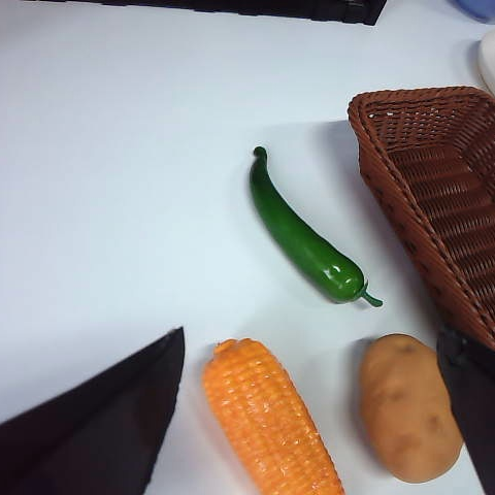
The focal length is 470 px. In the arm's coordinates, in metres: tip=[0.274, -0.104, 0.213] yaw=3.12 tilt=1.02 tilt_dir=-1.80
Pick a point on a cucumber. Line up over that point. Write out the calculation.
Cucumber: at (299, 235)
Going straight down, the gripper lands at: (205, 475)
Error right in the image ≈ 0.043 m
Error up in the image ≈ 0.164 m
Image right, in the arm's axes = (cos(yaw), sin(yaw)) = (cos(3.12), sin(3.12)) = (-1.000, 0.022)
Image up, in the arm's axes = (-sin(yaw), cos(yaw)) = (-0.022, -1.000)
Move = error right · image right + error up · image up = 0.043 · (-1.000, 0.022) + 0.164 · (-0.022, -1.000) = (-0.047, -0.163) m
New position = tip + move = (0.274, -0.104) + (-0.047, -0.163) = (0.227, -0.267) m
Distance to move = √((-0.047)² + (-0.163)²) = 0.170 m
Lined up already (within 0.02 m)? 0.170 ≥ 0.02, so no
